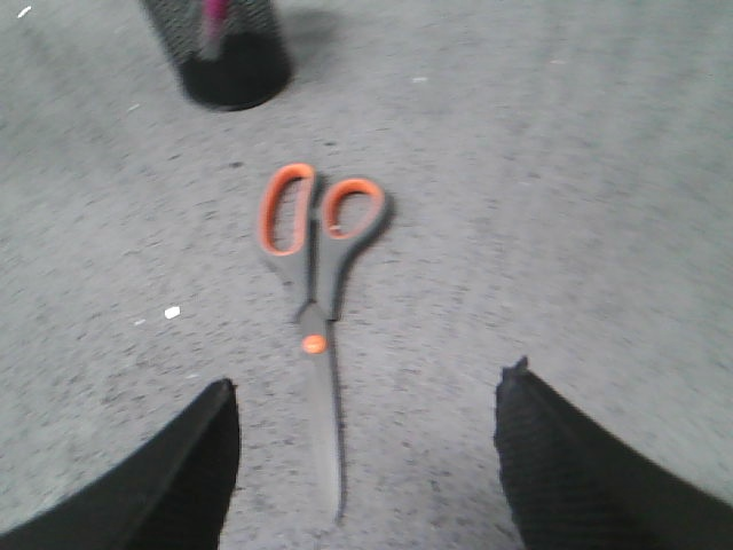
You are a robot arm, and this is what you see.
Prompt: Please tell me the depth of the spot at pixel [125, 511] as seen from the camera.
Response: approximately 7 cm

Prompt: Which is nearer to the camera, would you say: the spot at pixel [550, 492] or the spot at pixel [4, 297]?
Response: the spot at pixel [550, 492]

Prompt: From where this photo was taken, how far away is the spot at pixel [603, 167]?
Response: approximately 34 cm

